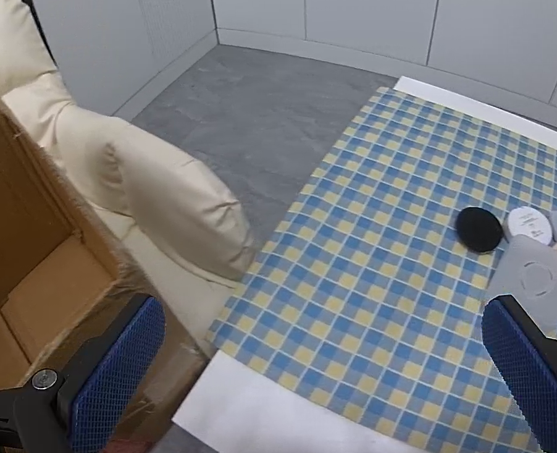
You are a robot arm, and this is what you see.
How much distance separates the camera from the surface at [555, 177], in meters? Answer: 0.388 m
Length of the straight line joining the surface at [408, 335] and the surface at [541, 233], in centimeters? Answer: 18.5 cm
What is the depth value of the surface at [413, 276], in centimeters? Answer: 34.0 cm
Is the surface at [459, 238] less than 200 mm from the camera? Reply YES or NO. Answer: NO
